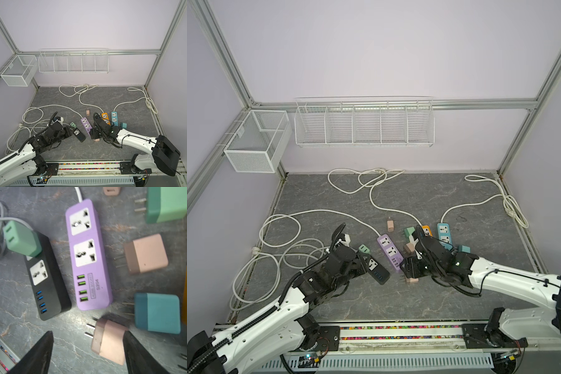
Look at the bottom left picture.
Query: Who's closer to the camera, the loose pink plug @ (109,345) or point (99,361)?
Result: the loose pink plug @ (109,345)
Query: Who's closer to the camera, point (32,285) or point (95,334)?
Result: point (95,334)
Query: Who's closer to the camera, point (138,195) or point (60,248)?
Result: point (138,195)
